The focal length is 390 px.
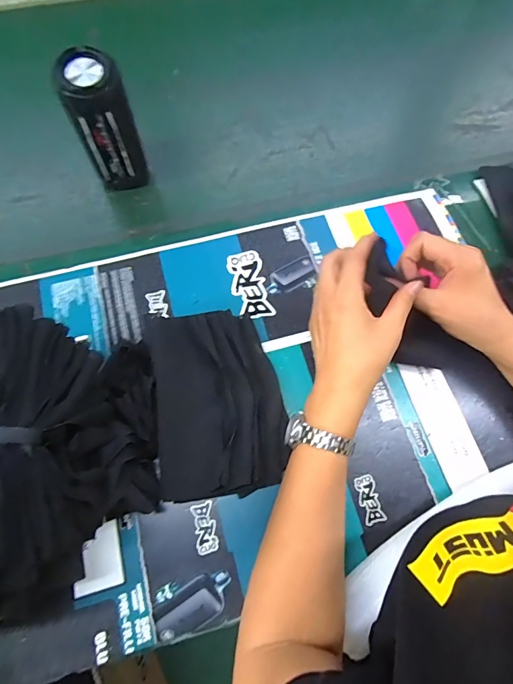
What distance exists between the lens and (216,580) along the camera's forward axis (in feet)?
1.097

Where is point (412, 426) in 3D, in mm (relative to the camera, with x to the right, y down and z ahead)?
(155, 84, 384)

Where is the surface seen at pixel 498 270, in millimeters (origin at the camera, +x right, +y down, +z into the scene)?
(270, -79, 429)

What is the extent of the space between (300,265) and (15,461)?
0.333 meters

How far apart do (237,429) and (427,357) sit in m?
0.208

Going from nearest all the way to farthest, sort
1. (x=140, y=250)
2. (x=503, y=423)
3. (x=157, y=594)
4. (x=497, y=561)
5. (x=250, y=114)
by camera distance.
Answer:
1. (x=497, y=561)
2. (x=157, y=594)
3. (x=503, y=423)
4. (x=140, y=250)
5. (x=250, y=114)

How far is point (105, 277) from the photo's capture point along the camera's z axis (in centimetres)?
43.1

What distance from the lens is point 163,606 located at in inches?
12.84

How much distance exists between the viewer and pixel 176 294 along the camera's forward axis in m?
0.429

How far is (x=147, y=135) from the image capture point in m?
0.530

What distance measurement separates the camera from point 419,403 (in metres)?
0.394

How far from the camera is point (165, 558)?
0.341 metres

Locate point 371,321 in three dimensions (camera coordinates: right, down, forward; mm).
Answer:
(98, -18, 329)

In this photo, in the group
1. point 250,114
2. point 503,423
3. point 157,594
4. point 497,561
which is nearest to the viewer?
point 497,561

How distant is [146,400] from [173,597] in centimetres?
16.9

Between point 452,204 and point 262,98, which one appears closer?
point 452,204

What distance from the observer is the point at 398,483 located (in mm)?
363

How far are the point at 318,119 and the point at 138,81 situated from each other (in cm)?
26.2

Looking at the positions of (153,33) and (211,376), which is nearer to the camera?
(211,376)

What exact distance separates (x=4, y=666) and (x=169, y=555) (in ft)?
0.478

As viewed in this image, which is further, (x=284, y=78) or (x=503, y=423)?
(x=284, y=78)

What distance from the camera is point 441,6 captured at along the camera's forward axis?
2.150ft

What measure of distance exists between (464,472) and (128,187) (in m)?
0.492
